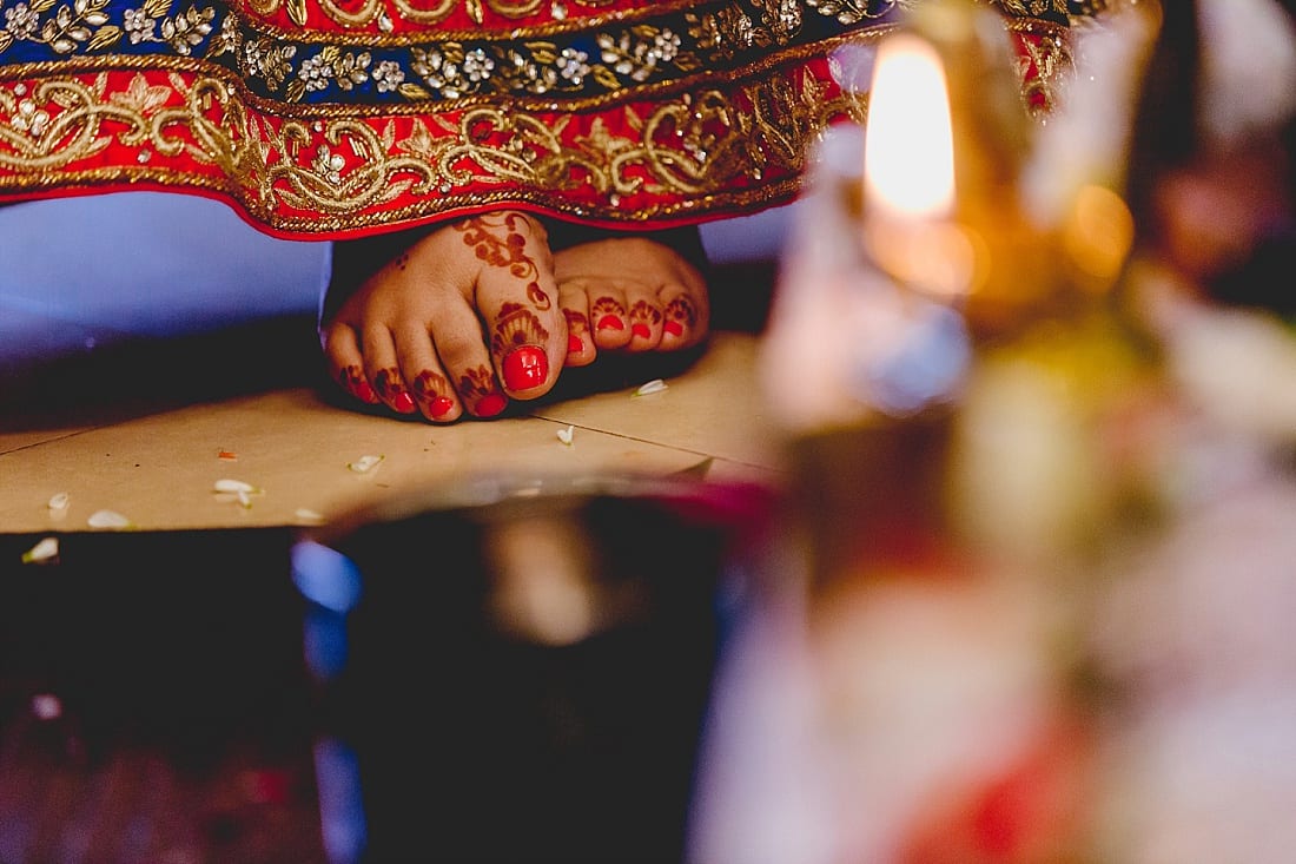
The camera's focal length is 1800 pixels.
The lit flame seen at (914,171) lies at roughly 310mm from the camera.
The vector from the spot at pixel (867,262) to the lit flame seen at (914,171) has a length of 19mm.
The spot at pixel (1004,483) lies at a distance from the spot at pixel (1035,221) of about 53mm.
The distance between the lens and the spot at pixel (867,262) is 304mm.
